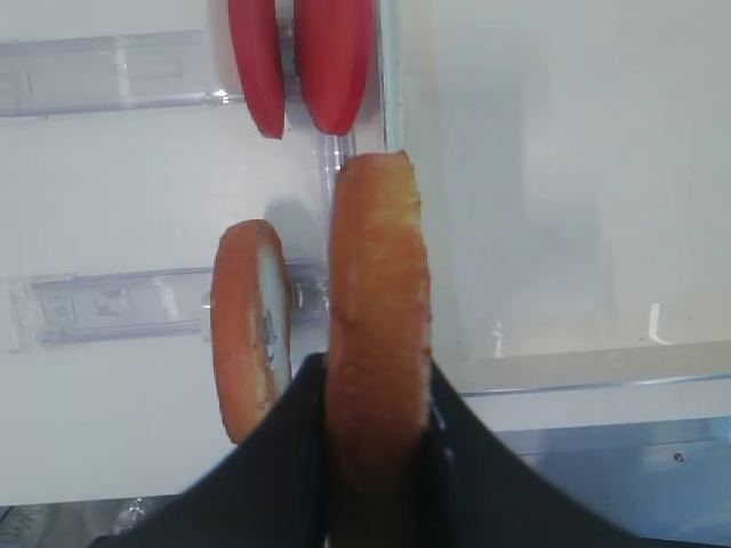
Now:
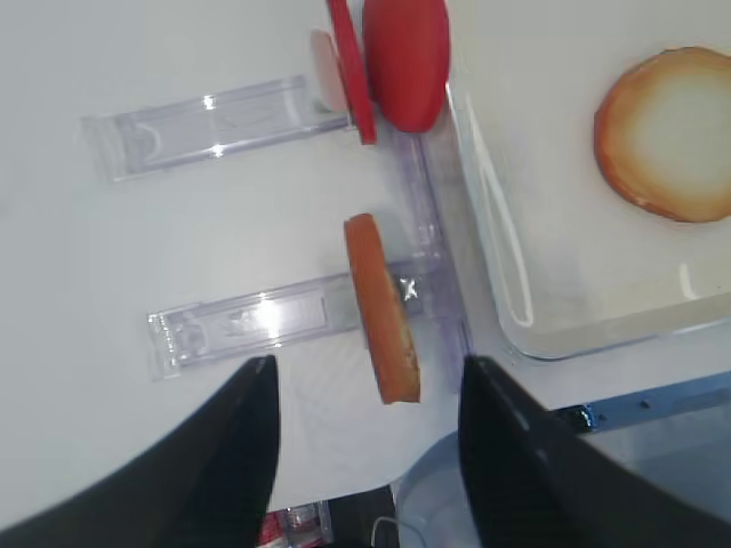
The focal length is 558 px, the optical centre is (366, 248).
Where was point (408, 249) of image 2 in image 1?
[316, 251]
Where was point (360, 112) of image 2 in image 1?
[254, 107]
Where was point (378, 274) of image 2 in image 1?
[239, 313]
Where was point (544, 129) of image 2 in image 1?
[487, 140]
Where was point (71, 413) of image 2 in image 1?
out of view
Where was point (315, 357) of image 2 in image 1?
[197, 352]
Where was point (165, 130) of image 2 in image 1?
[43, 70]
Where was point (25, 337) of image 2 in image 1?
out of view
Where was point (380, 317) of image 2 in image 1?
[234, 364]
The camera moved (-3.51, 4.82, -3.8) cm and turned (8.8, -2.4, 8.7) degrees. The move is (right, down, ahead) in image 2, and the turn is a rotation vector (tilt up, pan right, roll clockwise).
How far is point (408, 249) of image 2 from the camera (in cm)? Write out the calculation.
Match in image 1: (316, 251)
Lens distortion: small
Without the rotation = (316, 251) rotated by (-8.8, 2.4, -8.7) degrees = (347, 343)
Disparity in y = 343 - 249 = 94 px
Pixels from centre = 343 - 248 = 95 px
Depth = (focal length * move down - pixels from centre * move ahead) / disparity = (558 * 4.82 - 95 * (-3.8)) / 94 = (2689.56 - (-361)) / 94 = 3050.56 / 94 = 32.5 cm
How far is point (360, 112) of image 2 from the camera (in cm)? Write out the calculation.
Match in image 1: (254, 107)
Lens distortion: small
Without the rotation = (254, 107) rotated by (-8.8, 2.4, -8.7) degrees = (267, 212)
Disparity in y = 212 - 112 = 100 px
Pixels from centre = 212 - 248 = -36 px
Depth = (focal length * move down - pixels from centre * move ahead) / disparity = (558 * 4.82 - (-36) * (-3.8)) / 100 = (2689.56 - 136.8) / 100 = 2552.76 / 100 = 25.5 cm
